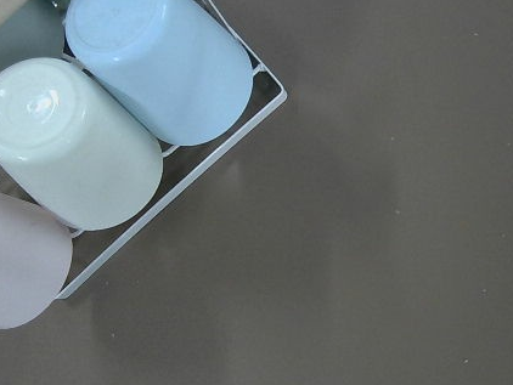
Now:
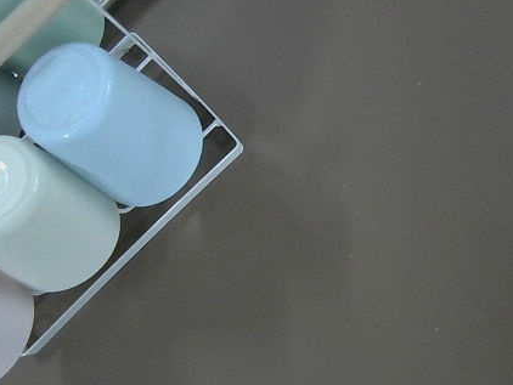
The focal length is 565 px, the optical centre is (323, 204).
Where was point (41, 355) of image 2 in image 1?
[73, 300]
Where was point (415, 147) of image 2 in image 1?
[469, 100]
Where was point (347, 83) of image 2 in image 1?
[399, 30]
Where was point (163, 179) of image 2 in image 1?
[212, 116]
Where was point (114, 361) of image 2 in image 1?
[147, 310]
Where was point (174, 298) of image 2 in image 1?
[211, 248]
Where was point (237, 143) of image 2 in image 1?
[281, 90]
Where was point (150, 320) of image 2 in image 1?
[185, 269]
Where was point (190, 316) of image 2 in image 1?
[227, 267]
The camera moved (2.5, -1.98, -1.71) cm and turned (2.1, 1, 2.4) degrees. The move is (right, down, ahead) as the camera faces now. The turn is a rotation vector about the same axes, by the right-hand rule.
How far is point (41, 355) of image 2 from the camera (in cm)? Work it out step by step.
Match in image 1: (73, 300)
Lens distortion: small
Corrected for the turn = (73, 300) rotated by (-2.1, -1, -2.4) degrees = (64, 333)
Disparity in x = 64 - 41 = 23 px
Pixels from centre = 64 - 323 = -259 px
Depth = (focal length * move right - pixels from centre * move ahead) / disparity = (565 * 2.5 - (-259) * (-1.71)) / 23 = (1412.5 - 442.89) / 23 = 969.61 / 23 = 42.2 cm
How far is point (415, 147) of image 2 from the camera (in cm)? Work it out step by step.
Match in image 1: (469, 100)
Lens distortion: small
Corrected for the turn = (469, 100) rotated by (-2.1, -1, -2.4) degrees = (454, 116)
Disparity in x = 454 - 415 = 39 px
Pixels from centre = 454 - 323 = 131 px
Depth = (focal length * move right - pixels from centre * move ahead) / disparity = (565 * 2.5 - 131 * (-1.71)) / 39 = (1412.5 - (-224.01)) / 39 = 1636.51 / 39 = 42.0 cm
